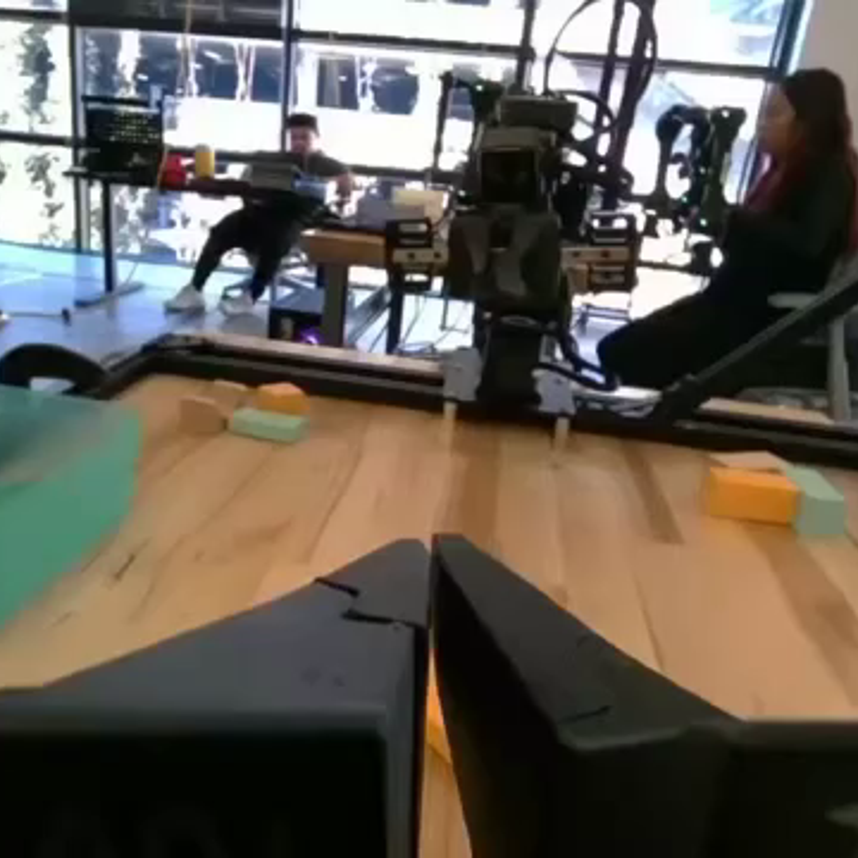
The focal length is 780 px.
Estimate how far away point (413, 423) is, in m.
0.730
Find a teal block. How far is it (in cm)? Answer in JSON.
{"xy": [821, 501], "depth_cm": 56.6}
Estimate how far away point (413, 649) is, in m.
0.072
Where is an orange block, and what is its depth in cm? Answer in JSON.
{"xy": [754, 496], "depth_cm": 58.1}
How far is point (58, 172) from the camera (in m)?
4.425
